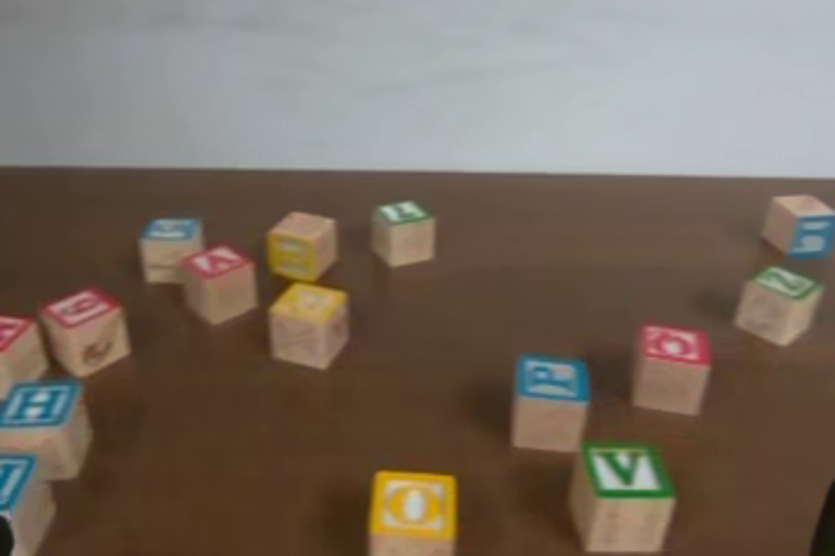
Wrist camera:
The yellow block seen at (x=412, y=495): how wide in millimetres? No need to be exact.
~32mm.
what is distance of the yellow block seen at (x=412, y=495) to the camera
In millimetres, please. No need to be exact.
~293mm.
